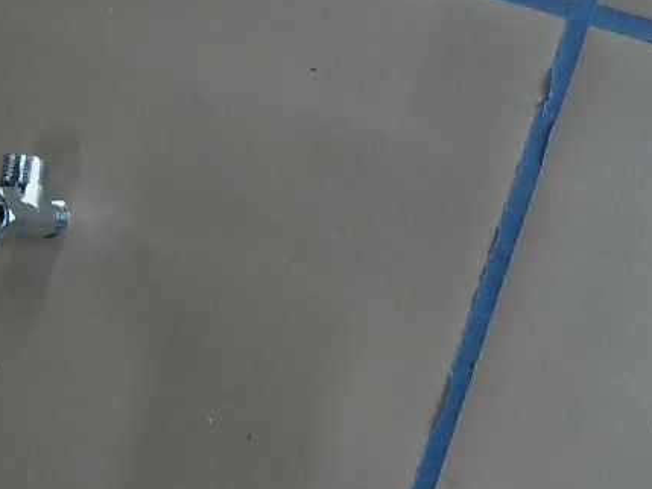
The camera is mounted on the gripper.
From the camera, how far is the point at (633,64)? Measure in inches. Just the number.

12.4

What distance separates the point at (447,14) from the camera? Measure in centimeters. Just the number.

32.3

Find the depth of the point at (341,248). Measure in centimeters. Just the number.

33.2

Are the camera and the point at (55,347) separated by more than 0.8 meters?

Nope.

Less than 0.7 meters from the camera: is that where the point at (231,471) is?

Yep.

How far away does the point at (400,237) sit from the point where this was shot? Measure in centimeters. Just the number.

32.9

